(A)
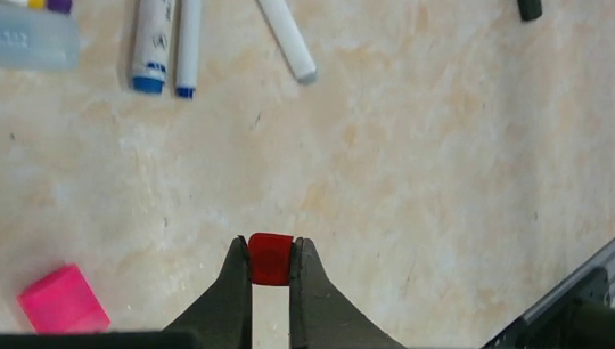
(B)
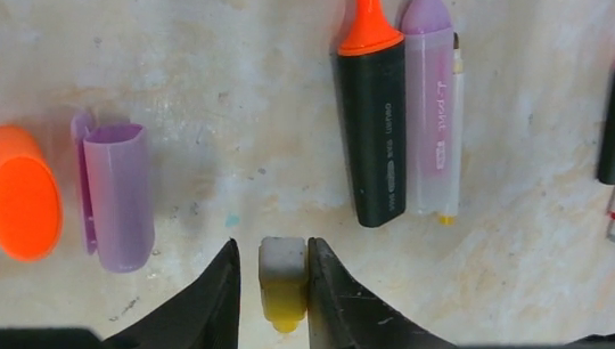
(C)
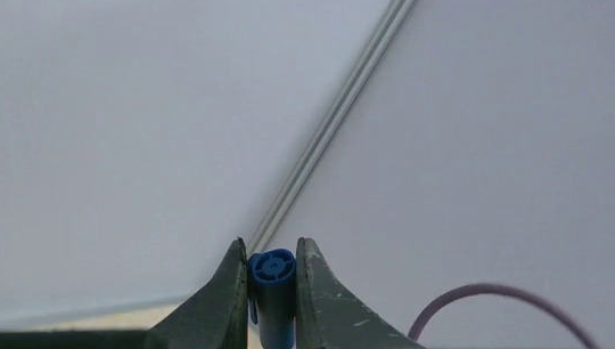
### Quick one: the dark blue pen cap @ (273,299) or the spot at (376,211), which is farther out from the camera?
My answer is the spot at (376,211).

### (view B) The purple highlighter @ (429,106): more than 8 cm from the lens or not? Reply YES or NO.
YES

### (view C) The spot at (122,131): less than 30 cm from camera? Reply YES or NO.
NO

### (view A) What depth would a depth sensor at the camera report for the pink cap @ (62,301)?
Around 19.2 cm.

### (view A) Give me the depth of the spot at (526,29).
46.4 cm.

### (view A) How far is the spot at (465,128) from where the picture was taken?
It's about 40.2 cm away.

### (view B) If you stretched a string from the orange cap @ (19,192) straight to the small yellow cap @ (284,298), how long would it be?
My estimate is 6.9 cm.

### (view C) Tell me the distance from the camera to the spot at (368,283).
That's 90.4 cm.

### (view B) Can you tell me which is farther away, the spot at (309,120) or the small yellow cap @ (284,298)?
The spot at (309,120) is the more distant one.

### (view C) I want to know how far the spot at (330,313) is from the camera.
8.9 cm.

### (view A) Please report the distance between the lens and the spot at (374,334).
The camera is 7.9 cm from the spot at (374,334).

